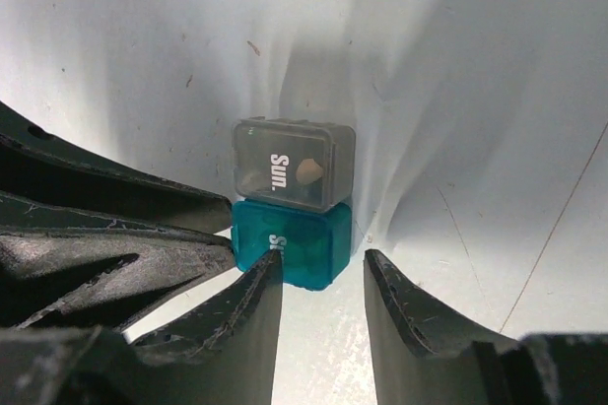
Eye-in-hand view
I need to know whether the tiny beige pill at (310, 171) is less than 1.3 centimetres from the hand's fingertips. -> no
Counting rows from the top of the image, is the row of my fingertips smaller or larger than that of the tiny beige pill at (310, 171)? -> larger
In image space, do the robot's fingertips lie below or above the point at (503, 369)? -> above
